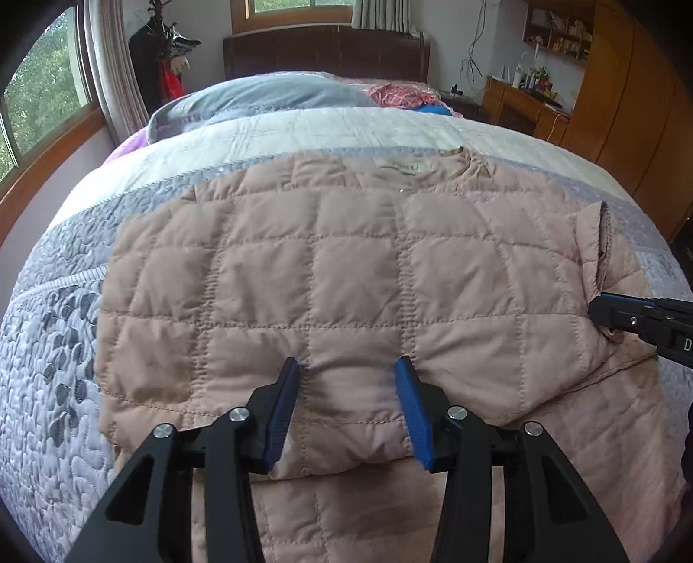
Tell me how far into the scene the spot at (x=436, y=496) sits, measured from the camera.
9.1 cm

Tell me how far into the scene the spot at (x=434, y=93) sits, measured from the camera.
157.6 cm

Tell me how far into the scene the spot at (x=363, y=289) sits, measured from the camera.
13.0 cm

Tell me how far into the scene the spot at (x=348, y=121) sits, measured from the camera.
34.5 cm

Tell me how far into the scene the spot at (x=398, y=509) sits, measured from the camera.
8.8 cm

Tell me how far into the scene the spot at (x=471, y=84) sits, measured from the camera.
172.0 cm

